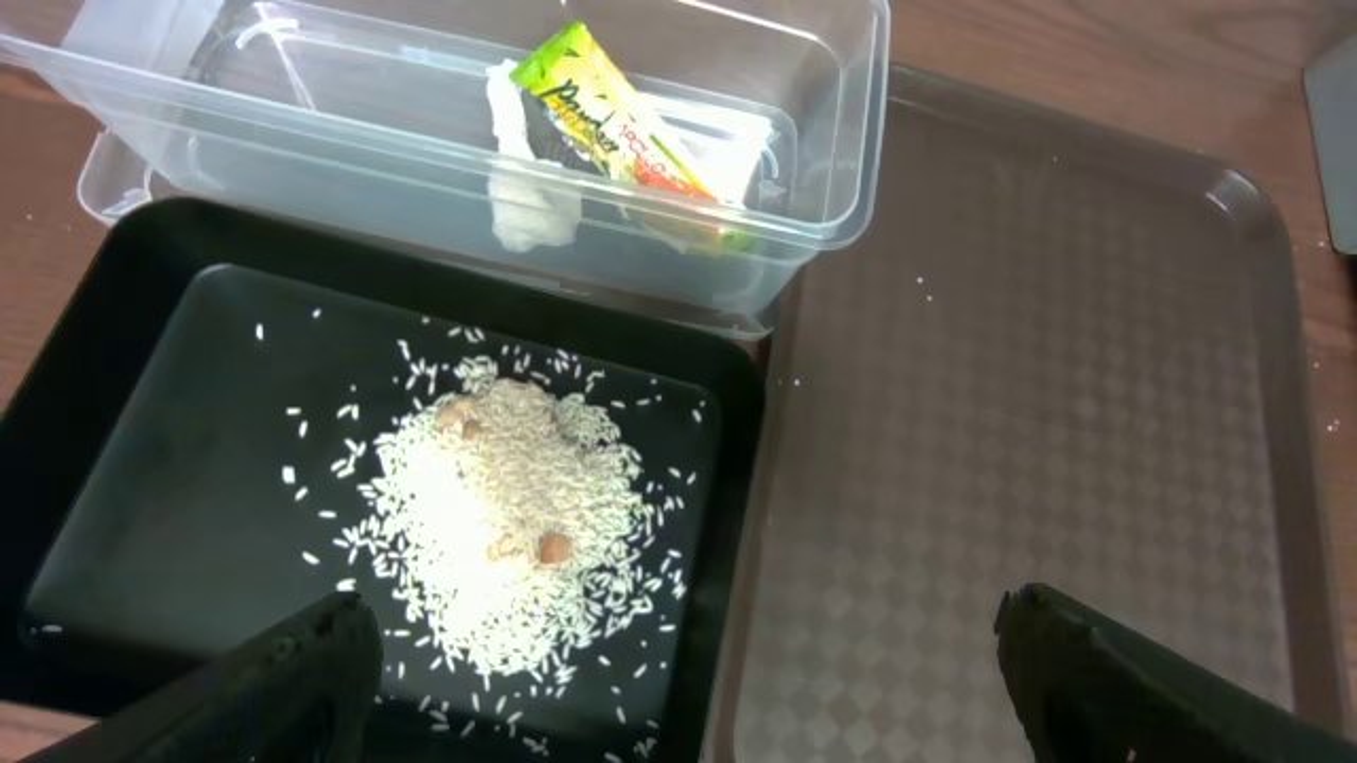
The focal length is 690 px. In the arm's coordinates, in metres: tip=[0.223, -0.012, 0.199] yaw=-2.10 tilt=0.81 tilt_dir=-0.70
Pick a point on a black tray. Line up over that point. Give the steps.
Black tray: pixel (149, 431)
Where the gripper would land: (589, 625)
Offset right in the picture ≈ -0.186 m
Offset up in the picture ≈ 0.073 m
Picture right, in the arm's axes = (cos(yaw), sin(yaw)) = (cos(-2.10), sin(-2.10)) = (-0.505, -0.863)
Picture up, in the arm's axes = (-sin(yaw), cos(yaw)) = (0.863, -0.505)
Move = offset right × picture right + offset up × picture up = -0.186 × (-0.505, -0.863) + 0.073 × (0.863, -0.505) = (0.157, 0.124) m
Goal = tip + move = (0.223, -0.012) + (0.157, 0.124) = (0.380, 0.112) m
Length of the move = √(0.157² + 0.124²) = 0.200 m
Already lined up (within 0.02 m)? 0.200 ≥ 0.02, so no
